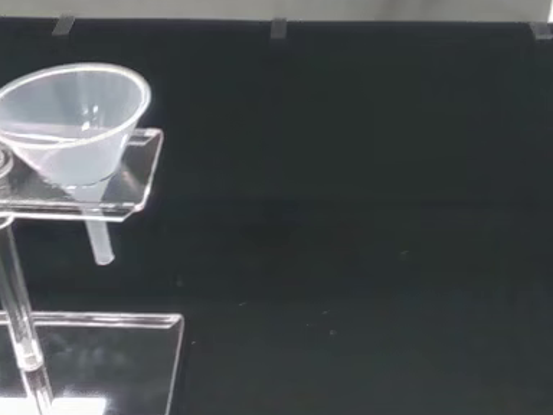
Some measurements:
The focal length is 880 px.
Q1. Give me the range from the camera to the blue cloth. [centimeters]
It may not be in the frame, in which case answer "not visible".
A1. not visible

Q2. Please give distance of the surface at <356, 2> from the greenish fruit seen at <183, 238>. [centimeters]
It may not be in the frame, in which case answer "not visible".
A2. not visible

Q3. Estimate how far from the lens the surface at <173, 254> is. [centimeters]
A3. 70.8 centimetres

Q4. Depth of the surface at <274, 54> from the viewer (centimeters)?
A4. 96.5 centimetres

